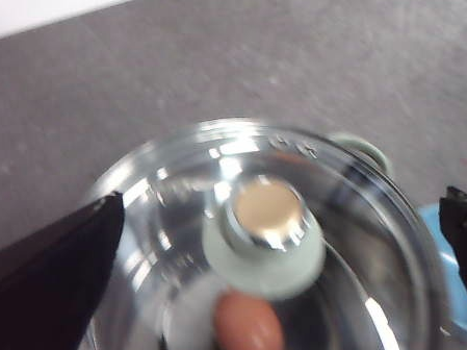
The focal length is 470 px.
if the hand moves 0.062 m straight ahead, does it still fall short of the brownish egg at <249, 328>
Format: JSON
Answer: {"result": true}
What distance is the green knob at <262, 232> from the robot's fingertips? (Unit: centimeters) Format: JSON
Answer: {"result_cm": 12.6}
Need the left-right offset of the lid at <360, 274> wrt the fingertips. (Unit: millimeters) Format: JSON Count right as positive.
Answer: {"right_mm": 61}
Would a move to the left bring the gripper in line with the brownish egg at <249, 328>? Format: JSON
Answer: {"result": true}
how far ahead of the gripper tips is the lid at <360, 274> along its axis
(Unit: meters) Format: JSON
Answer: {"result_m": 0.193}
